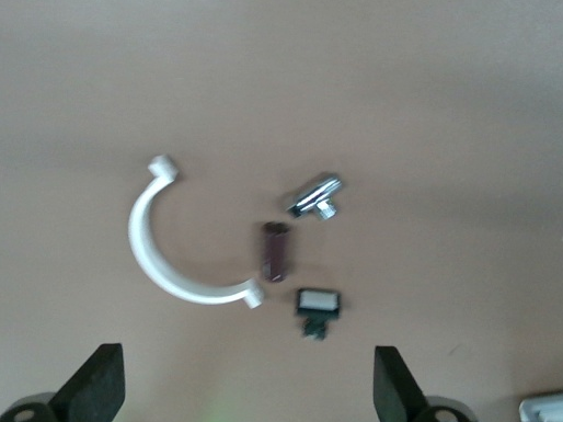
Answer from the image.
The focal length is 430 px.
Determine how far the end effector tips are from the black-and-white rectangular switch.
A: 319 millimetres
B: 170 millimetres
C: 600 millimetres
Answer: A: 319 millimetres
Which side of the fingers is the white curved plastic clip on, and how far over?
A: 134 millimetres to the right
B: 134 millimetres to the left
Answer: B: 134 millimetres to the left
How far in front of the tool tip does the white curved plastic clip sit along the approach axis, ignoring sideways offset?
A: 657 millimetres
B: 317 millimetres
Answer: B: 317 millimetres
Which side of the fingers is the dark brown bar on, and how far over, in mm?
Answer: 10 millimetres to the right
